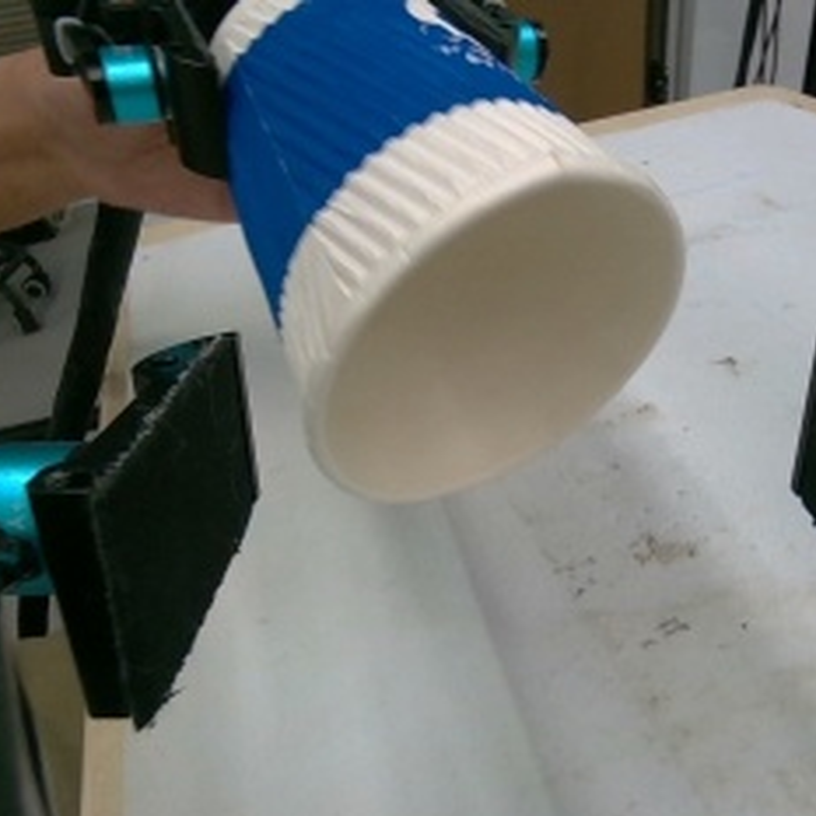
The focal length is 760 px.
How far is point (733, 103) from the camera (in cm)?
61.3
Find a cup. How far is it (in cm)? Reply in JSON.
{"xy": [467, 246], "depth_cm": 11.2}
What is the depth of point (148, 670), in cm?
7.8
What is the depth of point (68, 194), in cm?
30.1
